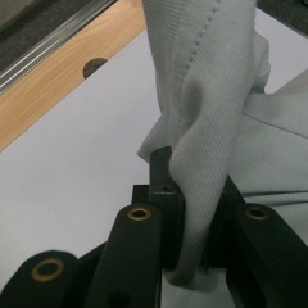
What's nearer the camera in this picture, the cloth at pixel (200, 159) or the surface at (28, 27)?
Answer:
the cloth at pixel (200, 159)
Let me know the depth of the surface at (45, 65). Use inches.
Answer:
18.1 inches
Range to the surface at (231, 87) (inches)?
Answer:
3.1 inches
